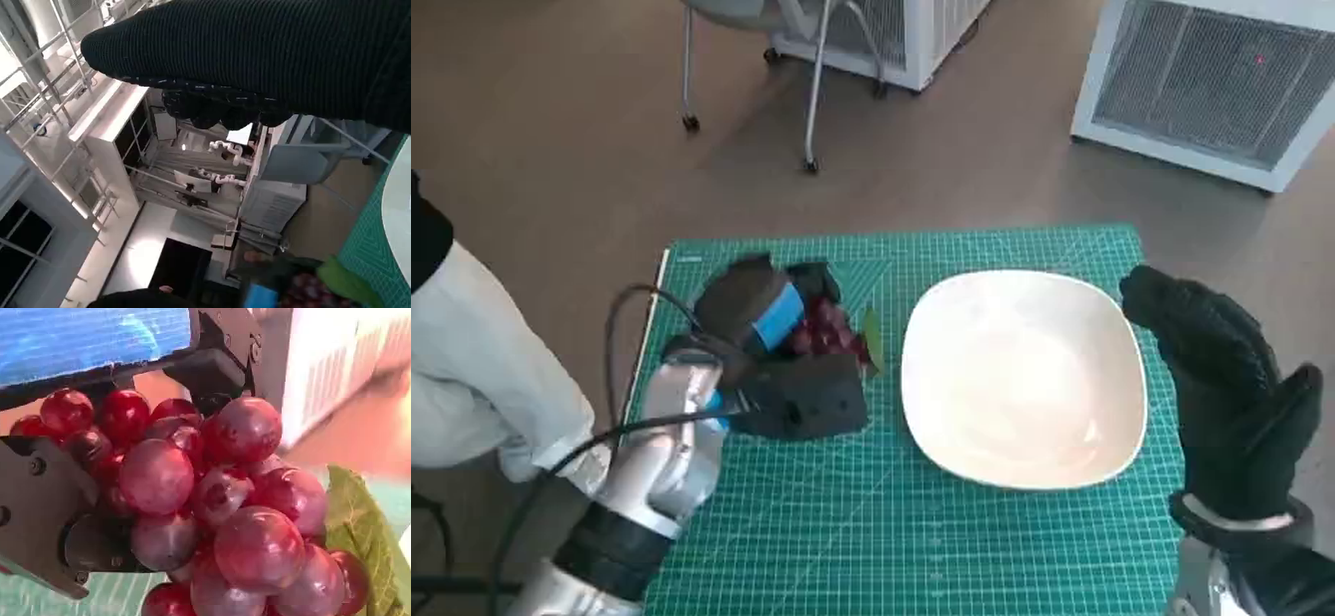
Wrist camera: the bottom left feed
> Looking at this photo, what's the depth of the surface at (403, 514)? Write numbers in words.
thirty-two centimetres
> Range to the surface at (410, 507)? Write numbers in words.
thirty-three centimetres
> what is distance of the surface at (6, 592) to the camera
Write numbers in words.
twenty-five centimetres
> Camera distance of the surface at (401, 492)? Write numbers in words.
thirty-five centimetres
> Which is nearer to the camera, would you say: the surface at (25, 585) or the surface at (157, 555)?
the surface at (157, 555)
